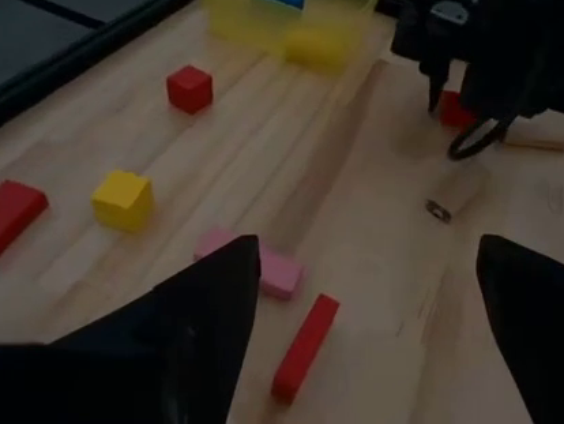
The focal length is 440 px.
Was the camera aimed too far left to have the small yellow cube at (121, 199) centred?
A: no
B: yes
A
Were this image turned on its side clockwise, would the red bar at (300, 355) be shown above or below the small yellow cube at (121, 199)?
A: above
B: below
B
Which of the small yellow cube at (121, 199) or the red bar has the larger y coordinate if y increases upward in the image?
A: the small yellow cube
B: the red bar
A
